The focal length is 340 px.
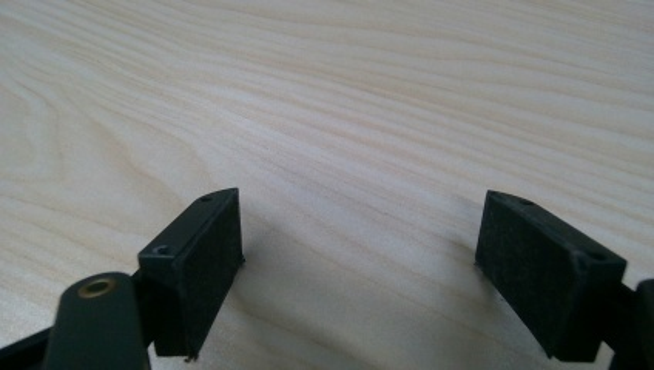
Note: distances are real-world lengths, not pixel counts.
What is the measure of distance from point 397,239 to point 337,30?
10.6cm

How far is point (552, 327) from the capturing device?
0.208ft

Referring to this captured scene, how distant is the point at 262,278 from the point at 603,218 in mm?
112

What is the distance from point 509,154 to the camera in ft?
0.402

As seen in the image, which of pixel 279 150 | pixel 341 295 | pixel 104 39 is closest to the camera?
pixel 341 295

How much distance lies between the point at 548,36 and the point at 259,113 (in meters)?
0.139

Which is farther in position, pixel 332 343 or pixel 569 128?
pixel 569 128

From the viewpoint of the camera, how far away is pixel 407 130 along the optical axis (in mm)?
128

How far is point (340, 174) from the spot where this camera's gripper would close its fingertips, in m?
0.012

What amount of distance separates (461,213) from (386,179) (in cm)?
2.7

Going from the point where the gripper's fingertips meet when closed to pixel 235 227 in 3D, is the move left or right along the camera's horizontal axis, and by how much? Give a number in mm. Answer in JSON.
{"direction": "left", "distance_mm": 32}

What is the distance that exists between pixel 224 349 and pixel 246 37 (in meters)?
0.130

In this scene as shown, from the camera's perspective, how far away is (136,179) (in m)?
0.117

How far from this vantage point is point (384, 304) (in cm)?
9.6

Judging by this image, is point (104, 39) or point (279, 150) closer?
point (279, 150)

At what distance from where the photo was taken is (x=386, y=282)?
0.099m

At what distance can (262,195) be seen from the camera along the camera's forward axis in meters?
0.114

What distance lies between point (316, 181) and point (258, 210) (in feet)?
0.073

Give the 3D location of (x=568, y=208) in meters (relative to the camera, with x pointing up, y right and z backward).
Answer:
(-0.008, 0.081, -0.112)

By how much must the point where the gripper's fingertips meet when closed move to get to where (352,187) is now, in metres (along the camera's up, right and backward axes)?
(0.006, 0.000, -0.003)

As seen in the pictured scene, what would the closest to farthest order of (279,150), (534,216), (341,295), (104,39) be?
(534,216) < (341,295) < (279,150) < (104,39)

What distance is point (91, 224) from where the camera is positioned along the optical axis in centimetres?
10.8

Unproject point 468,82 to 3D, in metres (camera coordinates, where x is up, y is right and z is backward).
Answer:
(0.043, 0.060, -0.141)

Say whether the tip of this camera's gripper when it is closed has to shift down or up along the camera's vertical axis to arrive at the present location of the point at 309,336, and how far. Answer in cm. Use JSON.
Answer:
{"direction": "down", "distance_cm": 3.5}

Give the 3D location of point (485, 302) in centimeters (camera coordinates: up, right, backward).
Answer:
(-3.4, 4.6, -9.6)

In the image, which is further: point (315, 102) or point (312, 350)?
point (315, 102)

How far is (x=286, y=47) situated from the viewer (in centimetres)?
15.2
